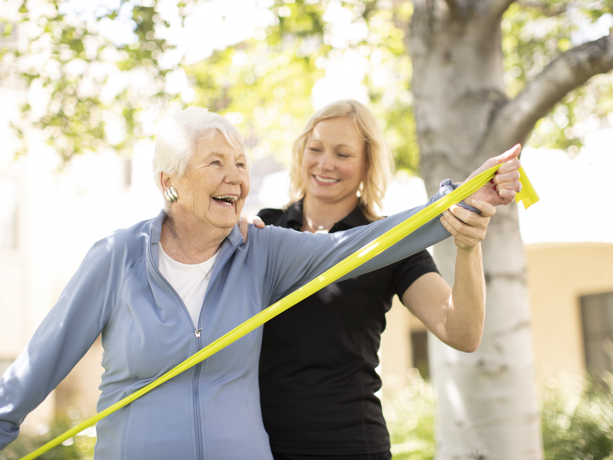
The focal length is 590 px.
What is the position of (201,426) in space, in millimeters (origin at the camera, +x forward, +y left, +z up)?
(1856, 329, -618)

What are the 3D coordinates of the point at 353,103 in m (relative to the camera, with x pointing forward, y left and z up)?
(2.66, -0.22, 0.57)

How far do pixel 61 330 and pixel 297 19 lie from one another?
434 cm

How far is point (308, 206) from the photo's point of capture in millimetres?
2688

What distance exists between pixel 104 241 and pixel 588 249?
1031 cm

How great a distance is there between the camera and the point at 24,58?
1044 centimetres

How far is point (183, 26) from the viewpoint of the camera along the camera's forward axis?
4652 millimetres

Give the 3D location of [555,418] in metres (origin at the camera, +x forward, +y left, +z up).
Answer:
(5.96, -2.55, -1.93)

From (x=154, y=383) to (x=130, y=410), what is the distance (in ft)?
0.45

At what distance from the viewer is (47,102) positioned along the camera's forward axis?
17.4ft

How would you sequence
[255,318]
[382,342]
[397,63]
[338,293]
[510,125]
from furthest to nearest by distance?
[382,342], [397,63], [510,125], [338,293], [255,318]

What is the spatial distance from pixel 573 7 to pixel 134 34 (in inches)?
161

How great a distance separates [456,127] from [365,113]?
4.54 ft

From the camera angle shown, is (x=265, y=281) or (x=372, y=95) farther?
(x=372, y=95)

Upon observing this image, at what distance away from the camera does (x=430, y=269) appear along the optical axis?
7.55 feet

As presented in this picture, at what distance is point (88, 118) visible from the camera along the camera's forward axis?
5.22 meters

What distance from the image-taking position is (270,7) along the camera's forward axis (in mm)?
4970

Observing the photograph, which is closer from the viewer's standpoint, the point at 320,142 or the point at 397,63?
the point at 320,142

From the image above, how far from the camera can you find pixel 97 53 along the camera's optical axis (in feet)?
16.0

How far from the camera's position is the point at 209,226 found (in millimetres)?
2074

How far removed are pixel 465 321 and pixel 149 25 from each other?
3432mm

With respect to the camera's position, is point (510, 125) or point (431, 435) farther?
point (431, 435)

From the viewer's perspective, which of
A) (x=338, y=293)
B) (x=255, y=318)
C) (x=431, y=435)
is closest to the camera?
(x=255, y=318)
